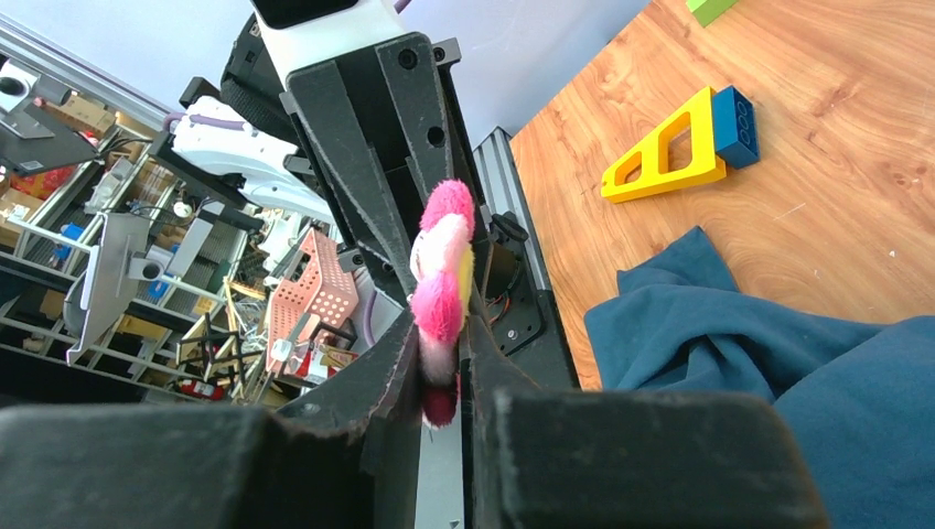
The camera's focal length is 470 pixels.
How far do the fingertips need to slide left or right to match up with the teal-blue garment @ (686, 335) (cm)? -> 12.4 cm right to line up with the teal-blue garment @ (686, 335).
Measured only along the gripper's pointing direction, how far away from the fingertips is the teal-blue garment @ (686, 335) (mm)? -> 48 mm more.
